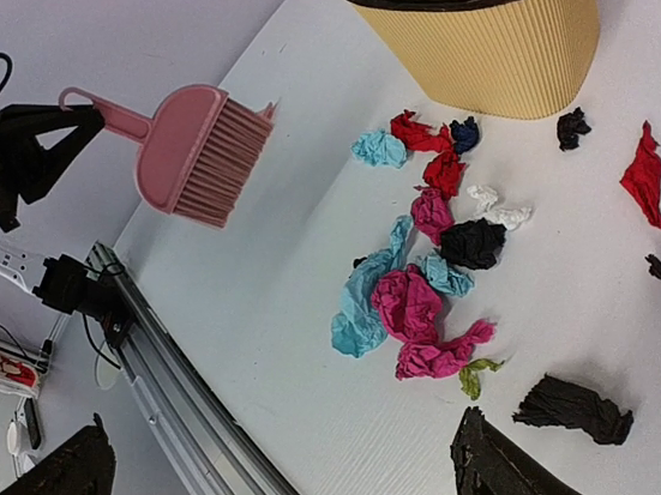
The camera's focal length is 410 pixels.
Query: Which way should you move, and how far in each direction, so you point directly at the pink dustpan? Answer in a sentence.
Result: You point straight at the pink dustpan after moving 6.5 cm to the left and 1.6 cm up.
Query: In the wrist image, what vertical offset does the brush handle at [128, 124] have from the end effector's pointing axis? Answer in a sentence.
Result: In the wrist view, the vertical jog that puts the tool tip in line with the brush handle at [128, 124] is 3.9 cm up.
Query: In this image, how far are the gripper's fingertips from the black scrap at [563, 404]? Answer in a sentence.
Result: The distance separating the black scrap at [563, 404] from the fingertips is 23.2 cm.
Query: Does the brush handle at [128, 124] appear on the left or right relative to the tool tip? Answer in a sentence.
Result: With the gripper as reference, the brush handle at [128, 124] sits to the left.
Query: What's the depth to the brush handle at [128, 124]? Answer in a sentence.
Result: Along the camera's viewing axis, the brush handle at [128, 124] is 30.0 cm out.
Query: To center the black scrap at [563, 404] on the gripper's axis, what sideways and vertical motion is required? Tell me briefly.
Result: You'd move 18.8 cm to the right and 10.6 cm down.
